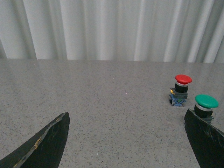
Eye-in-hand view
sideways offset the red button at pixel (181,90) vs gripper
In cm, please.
16.2 cm to the right, more or less.
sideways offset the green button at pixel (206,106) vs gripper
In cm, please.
16.2 cm to the right, more or less.
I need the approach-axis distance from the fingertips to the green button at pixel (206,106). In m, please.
That'd be 0.121 m.
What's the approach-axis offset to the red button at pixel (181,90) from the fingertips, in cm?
Estimated 21.3 cm.
